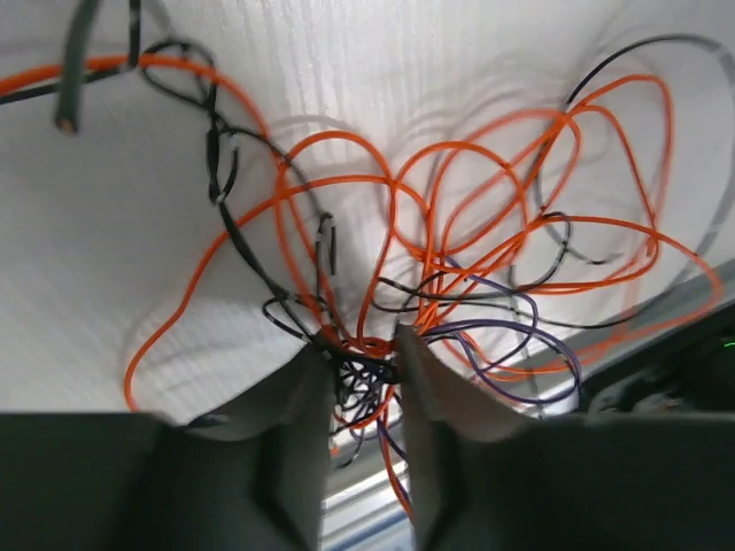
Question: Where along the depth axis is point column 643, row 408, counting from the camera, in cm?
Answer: About 30.3 cm.

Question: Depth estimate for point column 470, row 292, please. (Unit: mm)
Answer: Point column 470, row 292 sits about 177 mm away.

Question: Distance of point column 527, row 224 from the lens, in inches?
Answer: Around 6.5 in.

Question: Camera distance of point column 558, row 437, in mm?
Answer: I'd say 38 mm.

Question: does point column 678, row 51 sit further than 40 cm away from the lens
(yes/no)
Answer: no

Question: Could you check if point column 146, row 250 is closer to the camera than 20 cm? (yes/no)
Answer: yes

